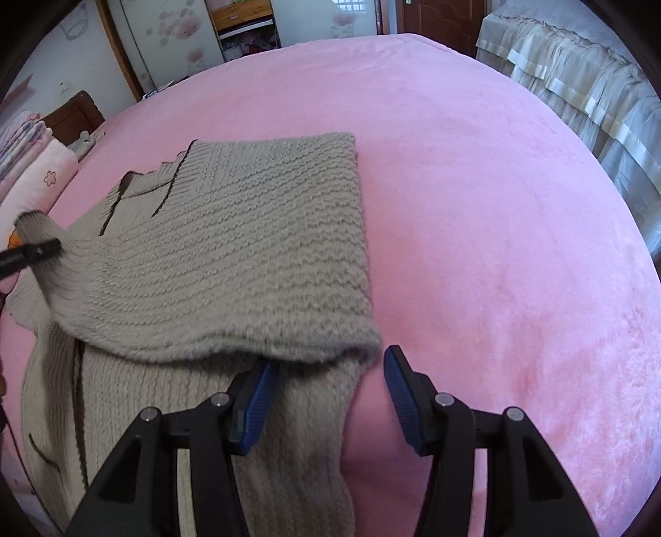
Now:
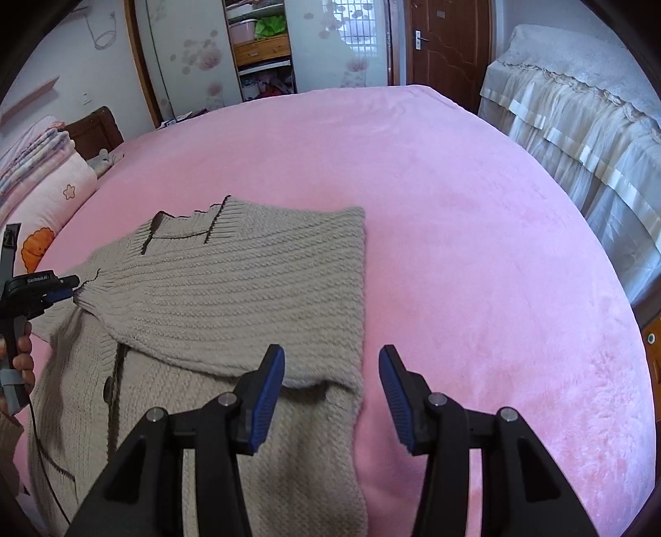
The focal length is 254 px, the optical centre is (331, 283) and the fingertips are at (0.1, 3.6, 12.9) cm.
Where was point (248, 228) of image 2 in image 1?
[213, 167]
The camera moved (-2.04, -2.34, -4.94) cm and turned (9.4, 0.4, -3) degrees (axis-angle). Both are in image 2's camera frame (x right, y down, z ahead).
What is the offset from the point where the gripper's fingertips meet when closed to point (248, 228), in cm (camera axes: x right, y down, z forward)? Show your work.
In image 1: (213, 167)
Lens distortion: too large to triangulate
Depth by eye ~ 29.7 cm
Right of the camera ~ -10.3 cm
Down from the camera ~ -6.8 cm
Offset = (right, down, depth) - fingertips = (-10.3, -6.8, 29.7) - (0.1, 3.6, 12.9) = (-10.4, -10.4, 16.8) cm
Would the fingertips close on that exact spot? no
